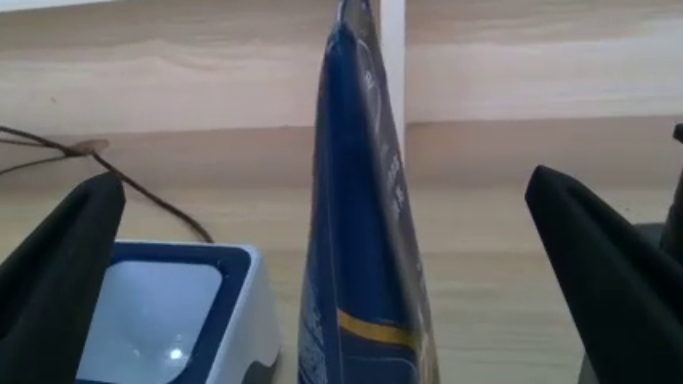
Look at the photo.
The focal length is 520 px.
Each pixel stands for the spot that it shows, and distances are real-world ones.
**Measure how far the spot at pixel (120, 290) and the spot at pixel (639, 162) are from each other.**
roughly 389mm

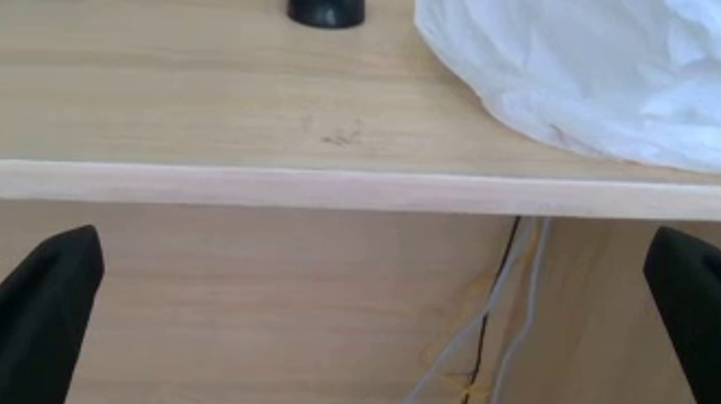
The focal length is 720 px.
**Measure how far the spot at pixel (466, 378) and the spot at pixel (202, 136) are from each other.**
roughly 815mm

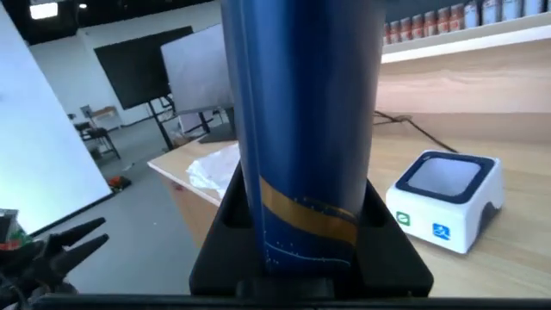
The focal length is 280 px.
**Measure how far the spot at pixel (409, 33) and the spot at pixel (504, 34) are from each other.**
roughly 1733mm

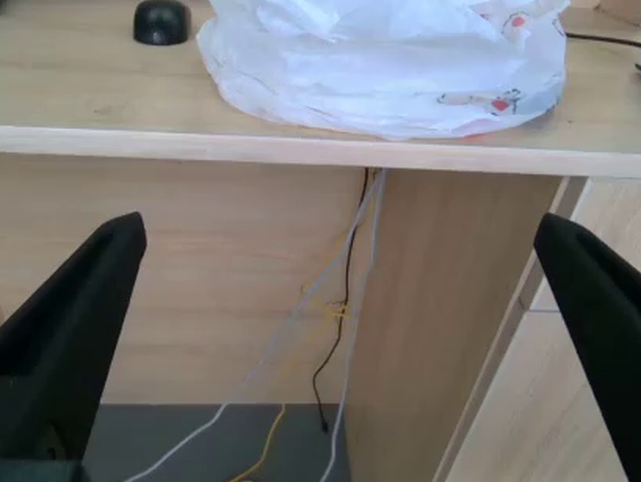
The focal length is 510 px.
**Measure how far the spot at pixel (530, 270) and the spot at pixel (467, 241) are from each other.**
roughly 123mm

